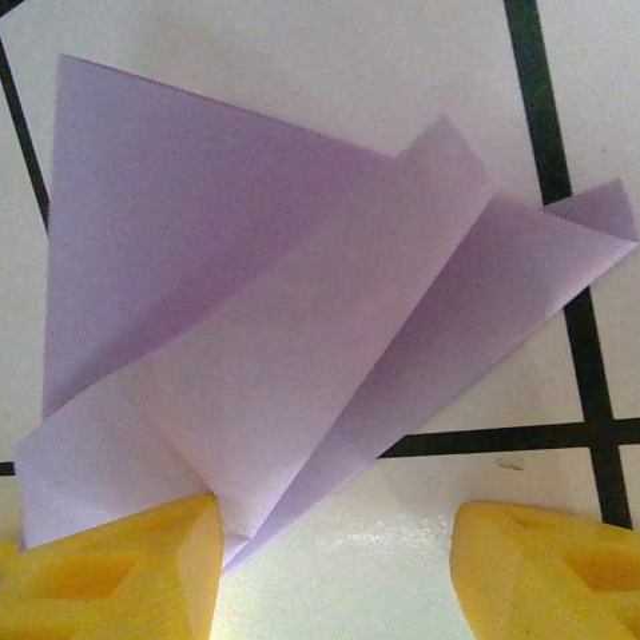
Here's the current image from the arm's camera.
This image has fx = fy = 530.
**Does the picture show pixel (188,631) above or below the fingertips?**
Pixel (188,631) appears below the fingertips in the picture.

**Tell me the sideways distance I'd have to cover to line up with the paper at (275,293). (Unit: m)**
Maybe 0.011 m left.

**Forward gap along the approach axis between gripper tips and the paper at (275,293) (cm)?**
Approximately 1.2 cm.

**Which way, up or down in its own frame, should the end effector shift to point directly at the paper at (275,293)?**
The gripper should go up.

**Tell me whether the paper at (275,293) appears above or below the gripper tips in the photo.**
In the photo, the paper at (275,293) is above the gripper tips.

